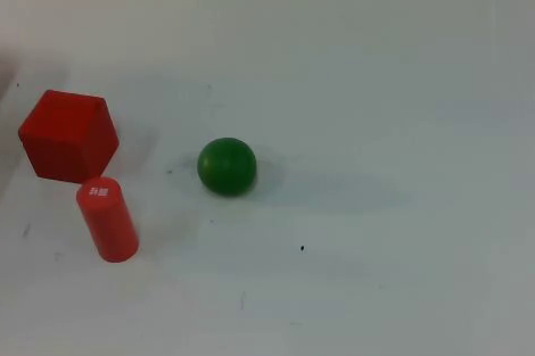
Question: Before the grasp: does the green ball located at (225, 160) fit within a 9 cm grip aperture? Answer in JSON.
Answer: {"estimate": true}

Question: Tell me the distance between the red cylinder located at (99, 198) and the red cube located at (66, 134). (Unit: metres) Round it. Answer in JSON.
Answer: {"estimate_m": 0.08}

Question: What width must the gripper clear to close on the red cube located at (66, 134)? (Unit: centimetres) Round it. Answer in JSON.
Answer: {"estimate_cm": 8}

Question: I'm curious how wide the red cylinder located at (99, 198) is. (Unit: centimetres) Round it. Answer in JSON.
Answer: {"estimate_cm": 3}

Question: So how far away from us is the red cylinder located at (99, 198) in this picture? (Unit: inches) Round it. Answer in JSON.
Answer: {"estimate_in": 18}

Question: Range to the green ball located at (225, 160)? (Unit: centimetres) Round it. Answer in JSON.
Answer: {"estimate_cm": 50}

